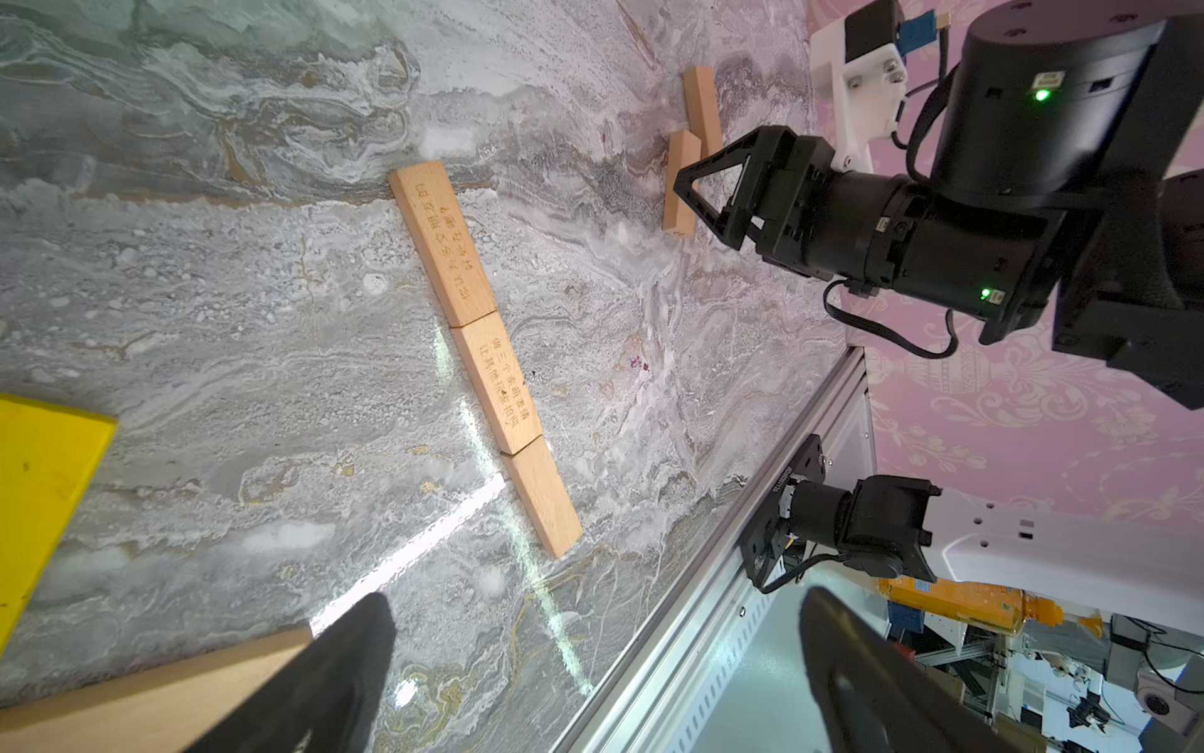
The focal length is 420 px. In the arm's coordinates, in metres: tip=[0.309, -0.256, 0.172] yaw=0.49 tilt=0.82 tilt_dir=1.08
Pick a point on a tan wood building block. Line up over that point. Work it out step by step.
Tan wood building block: at (148, 712)
Going straight down, the gripper lands at: (388, 464)
Error right in the image ≈ -0.086 m
Error up in the image ≈ -0.066 m
Image right, in the arm's axes = (cos(yaw), sin(yaw)) = (cos(0.49), sin(0.49)) = (0.882, 0.471)
Image up, in the arm's axes = (-sin(yaw), cos(yaw)) = (-0.471, 0.882)
Move = error right × image right + error up × image up = -0.086 × (0.882, 0.471) + (-0.066) × (-0.471, 0.882) = (-0.045, -0.099) m
New position = tip + move = (0.309, -0.256) + (-0.045, -0.099) = (0.264, -0.355) m
Distance to move = √((-0.045)² + (-0.099)²) = 0.109 m
Already lined up (within 0.02 m)? 0.109 ≥ 0.02, so no
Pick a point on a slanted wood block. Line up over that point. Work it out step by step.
Slanted wood block: at (483, 341)
Going straight down, the gripper lands at: (388, 464)
Error right in the image ≈ 0.045 m
Error up in the image ≈ 0.059 m
Image right, in the arm's axes = (cos(yaw), sin(yaw)) = (cos(0.49), sin(0.49)) = (0.882, 0.471)
Image up, in the arm's axes = (-sin(yaw), cos(yaw)) = (-0.471, 0.882)
Move = error right × image right + error up × image up = 0.045 × (0.882, 0.471) + 0.059 × (-0.471, 0.882) = (0.012, 0.073) m
New position = tip + move = (0.309, -0.256) + (0.012, 0.073) = (0.321, -0.183) m
Distance to move = √(0.012² + 0.073²) = 0.074 m
Already lined up (within 0.02 m)? 0.074 ≥ 0.02, so no
